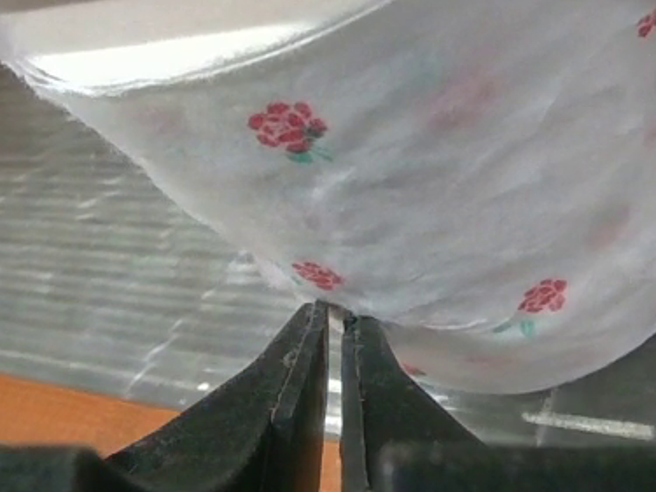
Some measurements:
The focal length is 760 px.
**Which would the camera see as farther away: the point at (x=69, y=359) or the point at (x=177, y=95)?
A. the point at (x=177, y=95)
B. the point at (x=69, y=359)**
B. the point at (x=69, y=359)

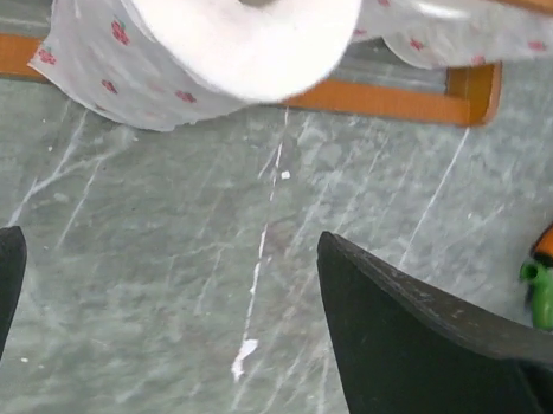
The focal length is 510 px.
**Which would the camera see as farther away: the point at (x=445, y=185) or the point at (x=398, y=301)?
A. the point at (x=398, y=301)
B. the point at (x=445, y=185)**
B. the point at (x=445, y=185)

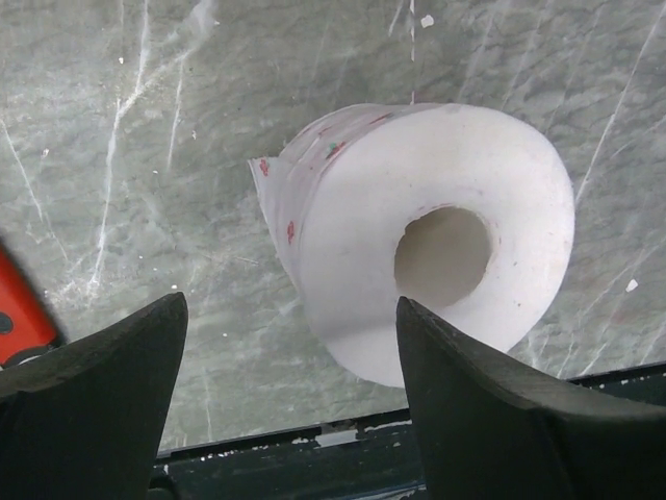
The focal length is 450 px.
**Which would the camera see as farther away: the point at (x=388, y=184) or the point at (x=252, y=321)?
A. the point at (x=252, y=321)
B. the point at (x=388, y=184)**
A. the point at (x=252, y=321)

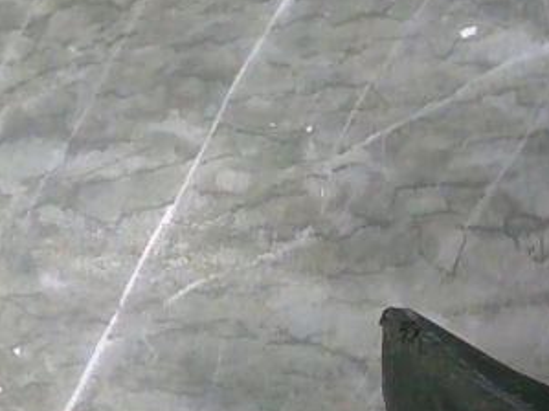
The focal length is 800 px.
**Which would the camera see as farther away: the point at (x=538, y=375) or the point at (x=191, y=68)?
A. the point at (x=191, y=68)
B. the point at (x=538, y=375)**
A. the point at (x=191, y=68)

